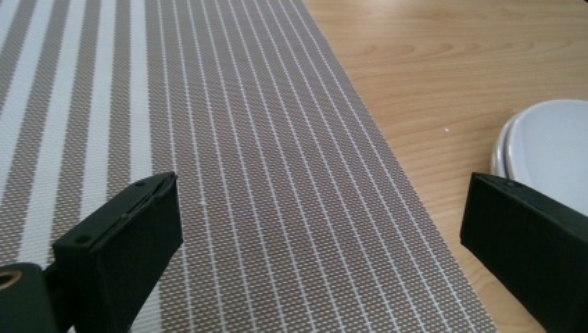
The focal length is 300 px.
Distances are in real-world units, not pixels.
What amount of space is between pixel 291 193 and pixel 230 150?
4.6 cm

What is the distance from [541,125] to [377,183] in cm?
13.4

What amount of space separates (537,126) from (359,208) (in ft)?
0.485

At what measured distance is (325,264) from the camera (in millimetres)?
151

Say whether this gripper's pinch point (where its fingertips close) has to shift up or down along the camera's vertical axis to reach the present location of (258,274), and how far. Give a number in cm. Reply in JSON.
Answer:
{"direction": "down", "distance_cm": 4.4}

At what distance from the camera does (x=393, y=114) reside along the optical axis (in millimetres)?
229

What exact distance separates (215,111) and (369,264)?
133 millimetres

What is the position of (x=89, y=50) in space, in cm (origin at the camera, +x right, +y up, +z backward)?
(-14.6, 8.3, -21.3)

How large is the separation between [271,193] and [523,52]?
0.341m

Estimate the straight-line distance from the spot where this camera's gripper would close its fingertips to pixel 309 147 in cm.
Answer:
8.3

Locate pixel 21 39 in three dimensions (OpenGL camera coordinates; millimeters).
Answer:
(-189, 88, -208)

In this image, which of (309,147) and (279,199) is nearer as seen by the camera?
(279,199)

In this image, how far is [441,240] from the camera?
0.560 ft

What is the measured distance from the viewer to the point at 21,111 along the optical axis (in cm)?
17.3

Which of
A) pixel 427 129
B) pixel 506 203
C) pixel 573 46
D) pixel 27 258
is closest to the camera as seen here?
pixel 506 203

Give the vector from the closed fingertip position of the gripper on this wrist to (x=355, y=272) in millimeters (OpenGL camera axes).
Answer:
(21, -46, -38)

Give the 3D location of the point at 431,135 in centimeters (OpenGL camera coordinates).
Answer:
(10.2, 2.3, -22.3)

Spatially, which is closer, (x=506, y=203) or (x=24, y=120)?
(x=506, y=203)

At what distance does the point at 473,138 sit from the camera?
0.230 m

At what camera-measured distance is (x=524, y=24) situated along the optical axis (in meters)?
0.374

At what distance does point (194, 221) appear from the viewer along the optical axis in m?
0.153

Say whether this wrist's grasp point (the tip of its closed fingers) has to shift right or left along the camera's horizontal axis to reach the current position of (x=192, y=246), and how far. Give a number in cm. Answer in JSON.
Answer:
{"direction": "left", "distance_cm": 5.9}

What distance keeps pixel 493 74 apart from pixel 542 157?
0.401 feet

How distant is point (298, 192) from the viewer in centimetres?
17.4

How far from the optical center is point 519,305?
15.8 centimetres

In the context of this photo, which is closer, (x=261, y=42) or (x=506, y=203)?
(x=506, y=203)

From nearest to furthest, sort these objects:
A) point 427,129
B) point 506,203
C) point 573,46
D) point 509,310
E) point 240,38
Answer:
point 506,203 < point 509,310 < point 427,129 < point 240,38 < point 573,46
